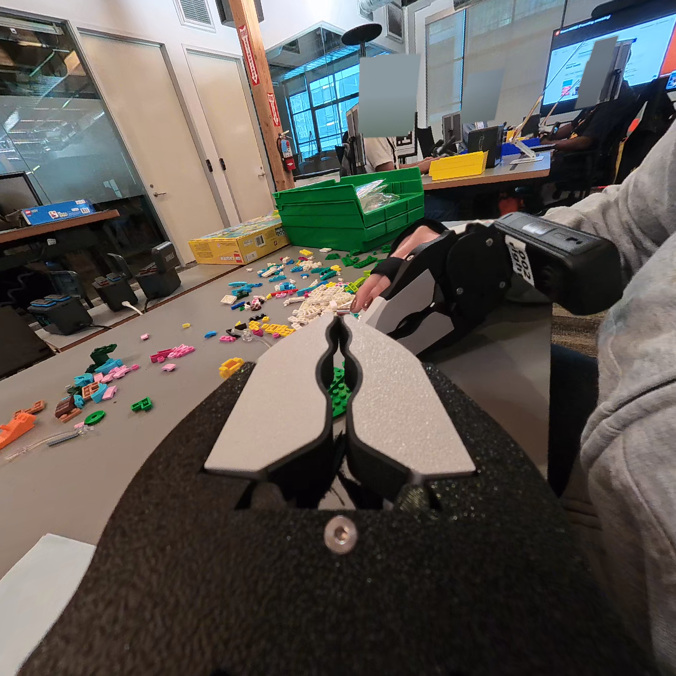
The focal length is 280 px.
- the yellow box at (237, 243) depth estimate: 0.64 metres
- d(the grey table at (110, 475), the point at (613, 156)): 3.46 metres
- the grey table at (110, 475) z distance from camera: 0.21 metres
